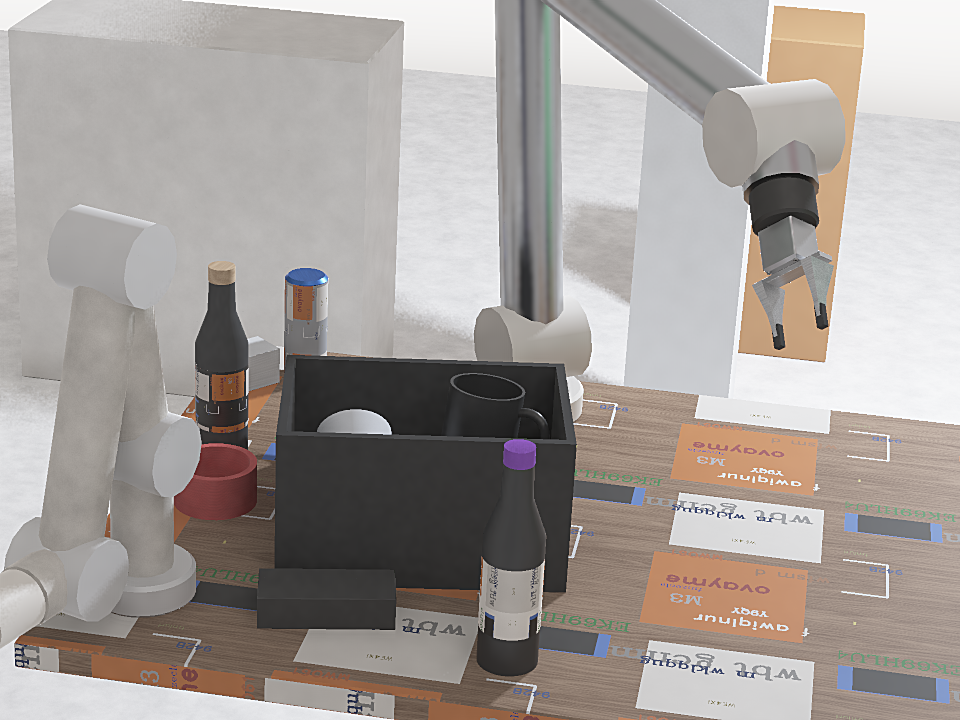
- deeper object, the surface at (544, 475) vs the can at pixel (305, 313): The can at pixel (305, 313)
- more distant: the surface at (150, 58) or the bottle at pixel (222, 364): The surface at (150, 58)
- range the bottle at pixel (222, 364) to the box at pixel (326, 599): 0.4 m
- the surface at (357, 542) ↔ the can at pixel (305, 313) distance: 0.5 m
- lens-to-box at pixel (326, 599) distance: 2.1 m
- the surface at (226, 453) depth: 2.4 m
